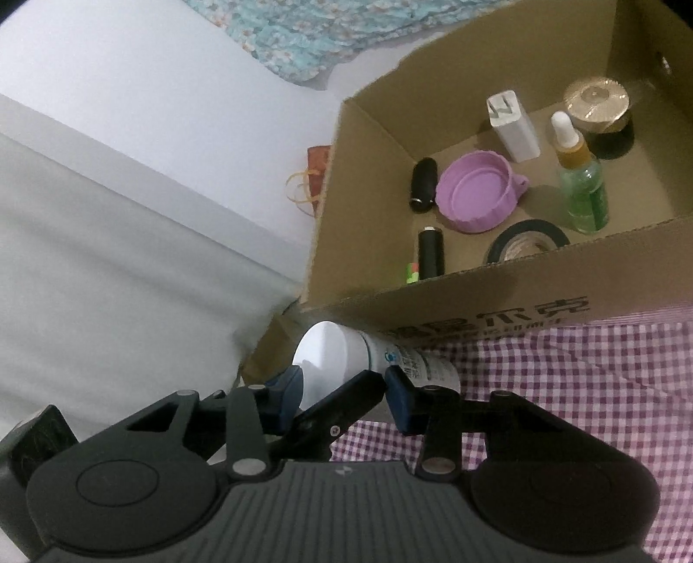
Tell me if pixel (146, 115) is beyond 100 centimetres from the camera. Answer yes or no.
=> no
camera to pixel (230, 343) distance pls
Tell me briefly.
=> Estimated at 107.1 centimetres.
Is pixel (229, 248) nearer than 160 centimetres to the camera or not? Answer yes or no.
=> yes
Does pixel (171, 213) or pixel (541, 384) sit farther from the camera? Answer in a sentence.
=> Pixel (171, 213) is the more distant one.
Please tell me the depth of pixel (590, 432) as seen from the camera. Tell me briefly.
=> 13.5 centimetres, roughly.
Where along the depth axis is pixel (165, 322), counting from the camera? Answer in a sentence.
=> Its depth is about 91.7 centimetres.
